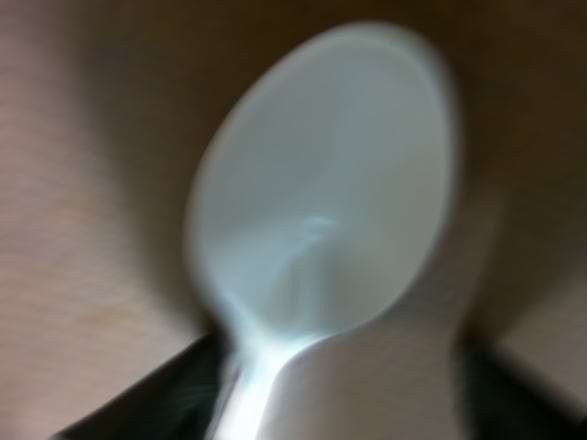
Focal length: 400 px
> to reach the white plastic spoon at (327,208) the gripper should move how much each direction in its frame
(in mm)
You'd move 0 millimetres left, 44 millimetres up and 7 millimetres back.
